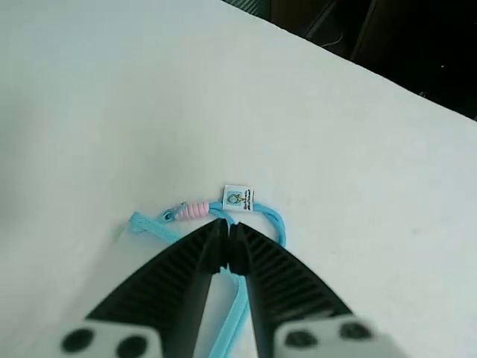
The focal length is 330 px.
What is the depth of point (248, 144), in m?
0.352
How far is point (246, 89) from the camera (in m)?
0.380
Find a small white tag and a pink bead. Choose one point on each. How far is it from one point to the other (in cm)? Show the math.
Small white tag: pixel (238, 198), depth ≈ 32.8 cm
Pink bead: pixel (195, 210), depth ≈ 32.4 cm
Offset across the image ≈ 4.3 cm
Depth offset = 32.8 - 32.4 = 0.4 cm
Straight-line distance = √(offset across the image² + depth offset²) = √(4.3² + 0.4²) = 4.3 cm
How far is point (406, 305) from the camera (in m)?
0.286
